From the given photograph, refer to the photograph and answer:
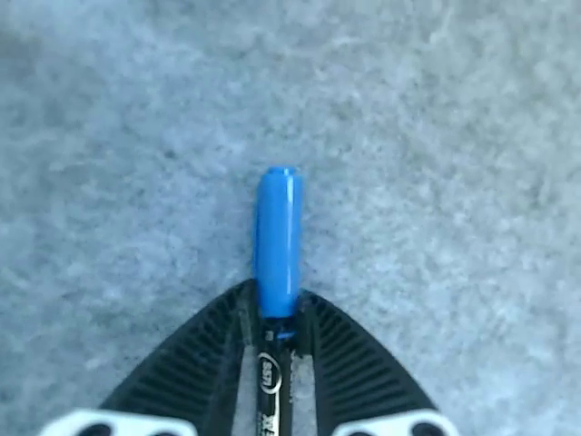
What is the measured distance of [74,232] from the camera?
11.2 centimetres

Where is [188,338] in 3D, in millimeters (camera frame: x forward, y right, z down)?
(97, -27, 28)

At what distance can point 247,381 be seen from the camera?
0.117 metres

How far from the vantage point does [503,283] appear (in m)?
0.117

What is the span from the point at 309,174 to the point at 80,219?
0.063 meters

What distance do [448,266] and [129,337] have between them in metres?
0.091

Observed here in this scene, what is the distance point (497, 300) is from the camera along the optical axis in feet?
0.384

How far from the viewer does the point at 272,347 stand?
112mm

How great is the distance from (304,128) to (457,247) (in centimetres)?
5.4

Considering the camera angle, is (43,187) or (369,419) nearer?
(369,419)

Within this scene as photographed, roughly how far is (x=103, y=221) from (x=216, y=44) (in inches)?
2.23

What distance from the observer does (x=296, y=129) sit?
111mm

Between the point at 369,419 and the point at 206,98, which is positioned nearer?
the point at 369,419

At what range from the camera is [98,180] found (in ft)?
0.365

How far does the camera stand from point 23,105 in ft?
0.357

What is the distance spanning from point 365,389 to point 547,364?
0.218 feet

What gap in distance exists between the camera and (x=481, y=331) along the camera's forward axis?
11.8 cm

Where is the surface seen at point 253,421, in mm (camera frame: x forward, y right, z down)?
(118, -14, 58)

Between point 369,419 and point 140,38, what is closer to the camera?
point 369,419

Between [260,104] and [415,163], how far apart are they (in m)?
0.045

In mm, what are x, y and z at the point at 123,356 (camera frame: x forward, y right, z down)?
(114, -50, 38)
